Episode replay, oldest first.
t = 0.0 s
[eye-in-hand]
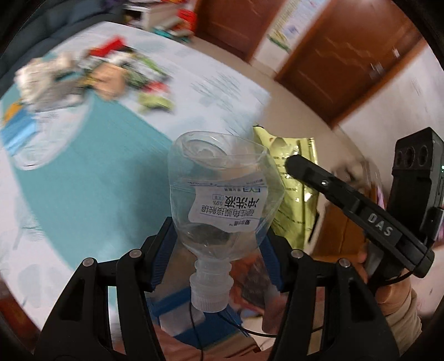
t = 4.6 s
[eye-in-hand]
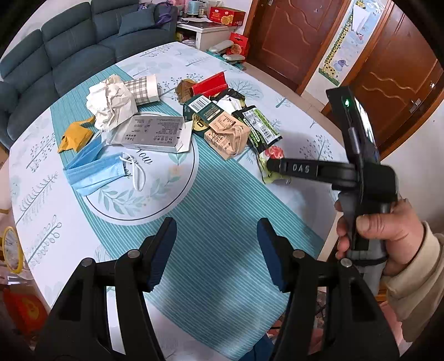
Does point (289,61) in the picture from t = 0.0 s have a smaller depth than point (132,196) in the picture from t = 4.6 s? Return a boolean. False
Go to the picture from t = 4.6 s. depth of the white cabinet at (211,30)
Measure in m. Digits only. 1.234
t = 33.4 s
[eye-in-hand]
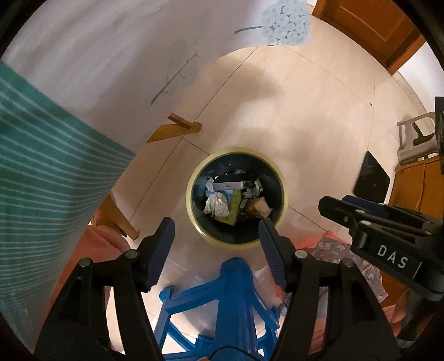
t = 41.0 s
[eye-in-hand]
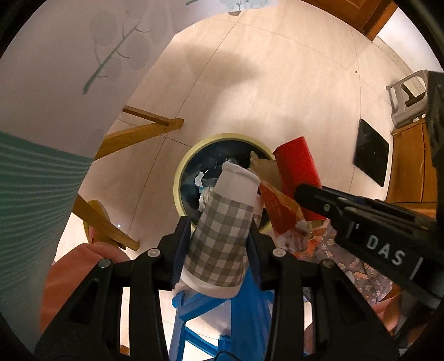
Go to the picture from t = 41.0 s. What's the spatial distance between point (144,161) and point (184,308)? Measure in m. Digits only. 0.620
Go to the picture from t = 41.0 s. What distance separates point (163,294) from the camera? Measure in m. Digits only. 0.628
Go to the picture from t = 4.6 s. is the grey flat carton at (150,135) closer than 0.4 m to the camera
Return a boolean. True
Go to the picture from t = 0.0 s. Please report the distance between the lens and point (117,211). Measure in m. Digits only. 0.176
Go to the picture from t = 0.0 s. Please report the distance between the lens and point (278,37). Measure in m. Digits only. 1.205
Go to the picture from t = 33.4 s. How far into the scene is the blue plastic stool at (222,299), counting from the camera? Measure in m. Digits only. 0.423
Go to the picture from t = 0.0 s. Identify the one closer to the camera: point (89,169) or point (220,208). point (220,208)
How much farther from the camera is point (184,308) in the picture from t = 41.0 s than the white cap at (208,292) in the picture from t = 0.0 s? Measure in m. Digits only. 0.368
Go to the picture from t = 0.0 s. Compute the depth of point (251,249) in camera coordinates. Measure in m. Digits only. 0.095
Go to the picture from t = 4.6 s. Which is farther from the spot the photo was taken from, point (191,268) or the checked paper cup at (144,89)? checked paper cup at (144,89)
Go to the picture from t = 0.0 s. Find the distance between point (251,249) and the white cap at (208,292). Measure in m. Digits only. 0.047
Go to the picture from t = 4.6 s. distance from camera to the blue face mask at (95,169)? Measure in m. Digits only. 0.189
